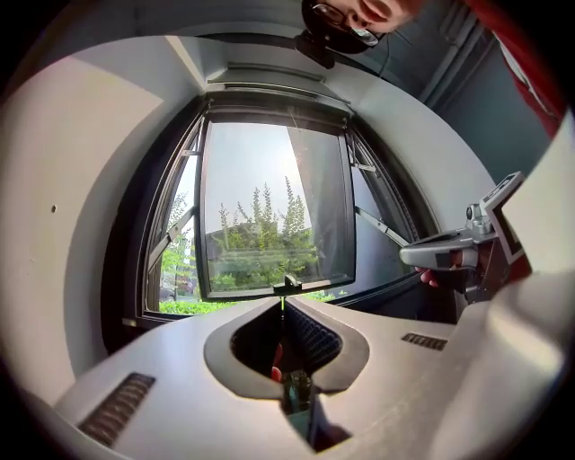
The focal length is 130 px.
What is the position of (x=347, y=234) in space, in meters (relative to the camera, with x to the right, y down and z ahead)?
(0.299, 0.023, 0.628)

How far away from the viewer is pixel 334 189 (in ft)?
2.060

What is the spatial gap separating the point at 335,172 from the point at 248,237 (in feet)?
1.707

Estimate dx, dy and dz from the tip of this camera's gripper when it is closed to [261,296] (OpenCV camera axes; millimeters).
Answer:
(-104, 210, 394)

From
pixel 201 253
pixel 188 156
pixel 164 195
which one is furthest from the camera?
pixel 201 253

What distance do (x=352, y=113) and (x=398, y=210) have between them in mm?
575

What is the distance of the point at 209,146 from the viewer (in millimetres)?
472

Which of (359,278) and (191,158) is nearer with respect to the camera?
(191,158)

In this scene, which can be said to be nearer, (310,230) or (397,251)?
(397,251)

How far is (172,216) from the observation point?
316 millimetres

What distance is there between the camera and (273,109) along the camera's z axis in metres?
0.476

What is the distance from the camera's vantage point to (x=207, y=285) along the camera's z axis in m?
0.480

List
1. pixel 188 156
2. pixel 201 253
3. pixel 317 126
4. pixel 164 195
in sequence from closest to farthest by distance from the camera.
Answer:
pixel 164 195 < pixel 188 156 < pixel 201 253 < pixel 317 126

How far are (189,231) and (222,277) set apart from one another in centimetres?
22.2

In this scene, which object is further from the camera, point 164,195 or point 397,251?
point 397,251

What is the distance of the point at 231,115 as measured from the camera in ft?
1.527

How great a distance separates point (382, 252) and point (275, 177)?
1.827 feet

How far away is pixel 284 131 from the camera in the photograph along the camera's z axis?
55.7cm

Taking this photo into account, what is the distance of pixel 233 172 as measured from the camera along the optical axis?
506mm

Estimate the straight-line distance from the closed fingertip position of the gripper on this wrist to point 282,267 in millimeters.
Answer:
471

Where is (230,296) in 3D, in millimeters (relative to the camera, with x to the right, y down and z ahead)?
(-219, 264, 480)

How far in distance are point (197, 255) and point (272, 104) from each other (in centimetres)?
69.4

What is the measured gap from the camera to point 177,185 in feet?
1.106

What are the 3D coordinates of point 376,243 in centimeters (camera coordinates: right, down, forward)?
(38.4, 5.8, 50.9)

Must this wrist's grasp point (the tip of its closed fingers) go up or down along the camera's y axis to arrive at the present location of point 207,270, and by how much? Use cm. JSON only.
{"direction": "down", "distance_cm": 11.0}

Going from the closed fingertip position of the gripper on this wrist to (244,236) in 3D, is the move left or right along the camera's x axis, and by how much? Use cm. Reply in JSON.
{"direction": "left", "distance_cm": 17.2}
